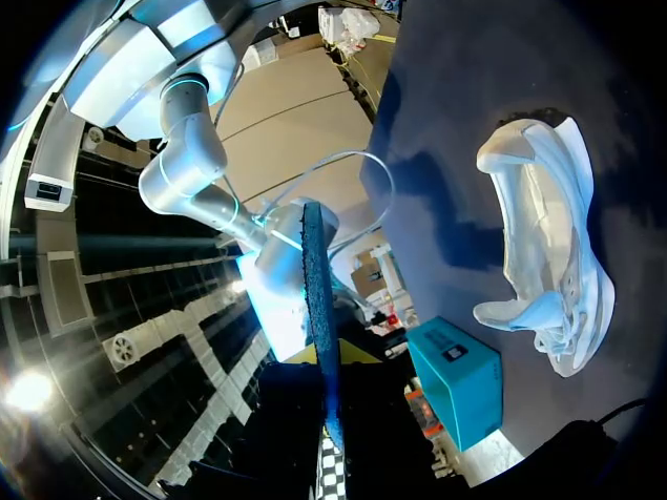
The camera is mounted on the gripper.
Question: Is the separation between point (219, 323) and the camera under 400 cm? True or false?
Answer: False.

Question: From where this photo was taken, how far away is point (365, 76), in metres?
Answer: Somewhere near 1.772 m.

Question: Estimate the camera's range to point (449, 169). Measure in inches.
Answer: It's 13.5 in away.

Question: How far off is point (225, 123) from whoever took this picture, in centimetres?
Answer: Roughly 199.3 cm.

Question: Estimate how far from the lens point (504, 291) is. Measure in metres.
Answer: About 0.300 m from the camera.

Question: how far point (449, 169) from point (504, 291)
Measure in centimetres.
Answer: approx 24.0 cm

